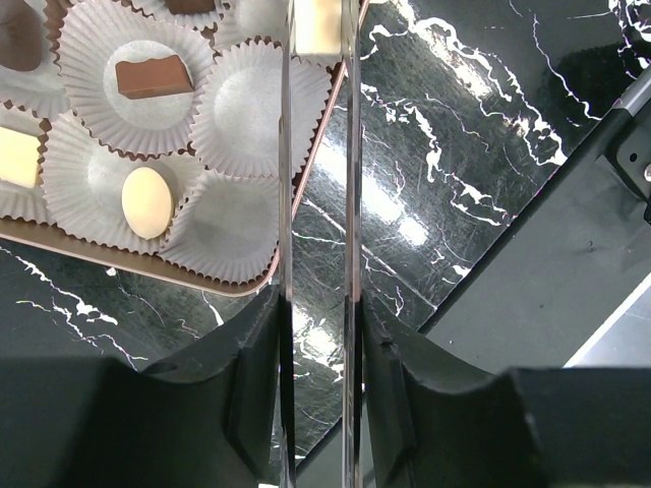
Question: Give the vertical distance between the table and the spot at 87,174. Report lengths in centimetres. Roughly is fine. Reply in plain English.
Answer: It's 2 cm up.

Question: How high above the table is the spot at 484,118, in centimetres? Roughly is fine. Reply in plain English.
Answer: Its height is 0 cm.

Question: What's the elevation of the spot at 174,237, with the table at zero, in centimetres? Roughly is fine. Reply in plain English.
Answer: It's 3 cm up.

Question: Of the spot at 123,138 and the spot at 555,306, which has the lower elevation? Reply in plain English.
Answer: The spot at 555,306 is lower.

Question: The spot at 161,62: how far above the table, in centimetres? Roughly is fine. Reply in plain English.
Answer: It's 2 cm up.

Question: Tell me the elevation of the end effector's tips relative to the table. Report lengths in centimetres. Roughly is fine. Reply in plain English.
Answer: The tips are 12 cm up.

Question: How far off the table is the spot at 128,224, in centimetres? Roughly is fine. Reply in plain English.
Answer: It's 2 cm up.

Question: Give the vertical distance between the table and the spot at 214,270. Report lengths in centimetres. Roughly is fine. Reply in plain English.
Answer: Its height is 3 cm.

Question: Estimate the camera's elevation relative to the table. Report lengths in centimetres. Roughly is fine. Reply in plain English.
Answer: The camera is at 26 cm.

